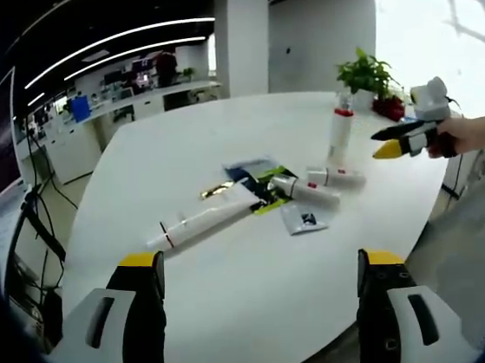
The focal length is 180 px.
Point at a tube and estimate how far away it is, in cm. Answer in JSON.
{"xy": [182, 225], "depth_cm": 23.2}
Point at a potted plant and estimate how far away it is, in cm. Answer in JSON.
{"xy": [368, 77], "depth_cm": 74.1}
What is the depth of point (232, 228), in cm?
26.3
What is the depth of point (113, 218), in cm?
26.6
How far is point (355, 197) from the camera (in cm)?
30.5
